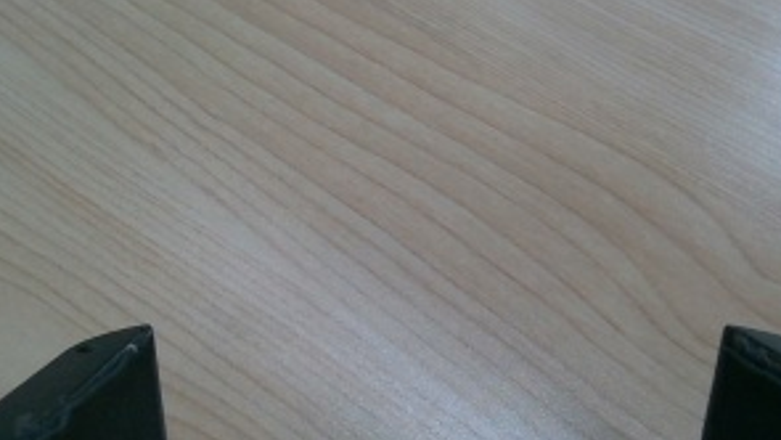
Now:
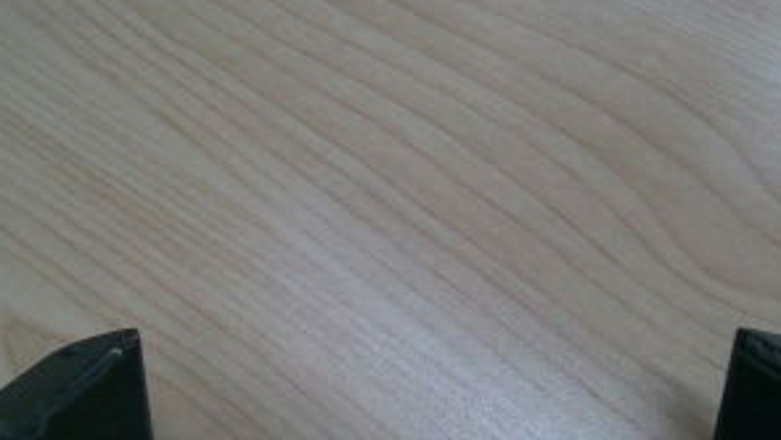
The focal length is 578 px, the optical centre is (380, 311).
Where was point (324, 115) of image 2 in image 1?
[354, 190]
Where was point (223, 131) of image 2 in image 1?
[261, 203]
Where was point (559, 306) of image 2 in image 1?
[573, 371]
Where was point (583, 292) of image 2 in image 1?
[593, 359]
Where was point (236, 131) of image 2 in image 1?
[273, 203]
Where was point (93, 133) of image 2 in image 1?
[140, 204]
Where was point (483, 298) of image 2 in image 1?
[504, 364]
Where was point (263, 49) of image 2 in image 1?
[295, 125]
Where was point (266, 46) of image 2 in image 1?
[297, 123]
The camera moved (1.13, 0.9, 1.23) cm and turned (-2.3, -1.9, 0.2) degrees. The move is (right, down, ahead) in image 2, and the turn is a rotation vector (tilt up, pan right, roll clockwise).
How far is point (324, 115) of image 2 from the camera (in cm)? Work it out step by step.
Match in image 1: (354, 190)
Lens distortion: small
Corrected for the turn = (354, 190) rotated by (2.3, 1.9, -0.2) degrees = (373, 166)
Shift in y = 166 − 115 = 51 px
Pixels from centre = 166 − 311 = -145 px
Depth = (focal length × move down − pixels from centre × move ahead) / shift = (578 × 0.9 − (-145) × 1.23) / 51 = (520.2 − (-178.35)) / 51 = 698.55 / 51 = 13.7 cm
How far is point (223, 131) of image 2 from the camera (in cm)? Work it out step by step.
Match in image 1: (261, 203)
Lens distortion: small
Corrected for the turn = (261, 203) rotated by (2.3, 1.9, -0.2) degrees = (280, 180)
Shift in x = 280 − 223 = 57 px
Pixels from centre = 280 − 380 = -100 px
Depth = (focal length × move right − pixels from centre × move ahead) / shift = (578 × 1.13 − (-100) × 1.23) / 57 = (653.14 − (-123)) / 57 = 776.14 / 57 = 13.6 cm
